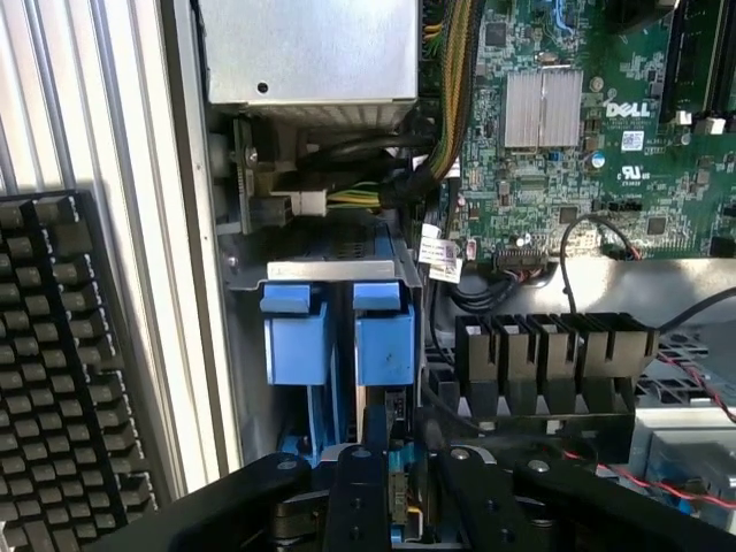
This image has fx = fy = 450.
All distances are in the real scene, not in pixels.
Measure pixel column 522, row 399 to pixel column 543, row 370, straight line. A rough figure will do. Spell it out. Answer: Two centimetres
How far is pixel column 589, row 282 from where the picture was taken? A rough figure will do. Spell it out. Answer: Thirty-one centimetres
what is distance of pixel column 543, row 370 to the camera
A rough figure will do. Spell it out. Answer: Twenty-four centimetres
